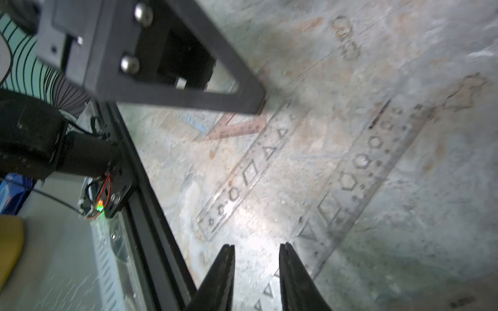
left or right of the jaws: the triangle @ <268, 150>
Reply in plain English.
To reach the triangle @ <268, 150>, the hand has to go right.
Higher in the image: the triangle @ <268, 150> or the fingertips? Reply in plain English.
In the image, the triangle @ <268, 150> appears higher than the fingertips.
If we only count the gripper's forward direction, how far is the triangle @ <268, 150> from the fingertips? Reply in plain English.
Depth-wise, along the approach, the triangle @ <268, 150> lies in front of the fingers by 9.0cm.
